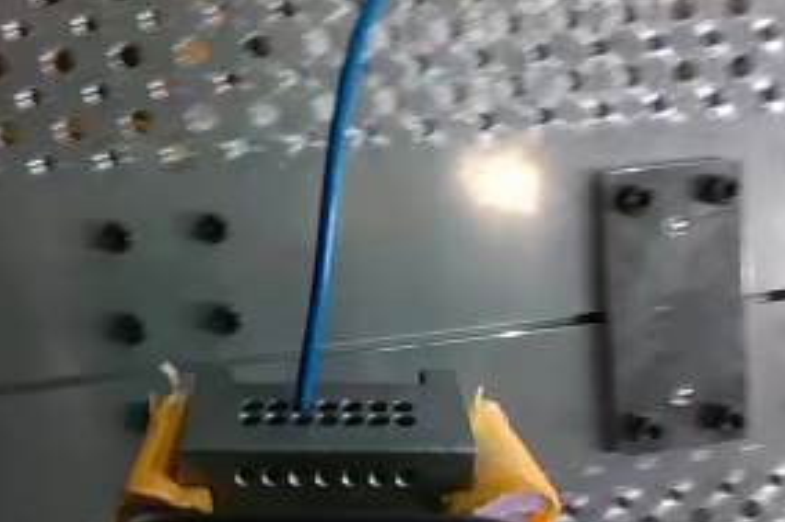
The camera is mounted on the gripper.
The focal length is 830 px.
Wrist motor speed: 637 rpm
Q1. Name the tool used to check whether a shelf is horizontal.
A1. A spirit level

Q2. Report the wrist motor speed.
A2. 637 rpm

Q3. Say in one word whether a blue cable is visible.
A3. Yes

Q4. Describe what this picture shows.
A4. A gripper with orange-yellow fingers is at a dark grey block with a blue cable in it, above a metal surface with a bolted rectangular plate.

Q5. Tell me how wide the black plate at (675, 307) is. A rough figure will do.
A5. 5 cm

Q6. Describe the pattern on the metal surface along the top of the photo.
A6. It is covered with rows of small round holes.

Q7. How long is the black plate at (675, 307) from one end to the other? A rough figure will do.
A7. 10 cm

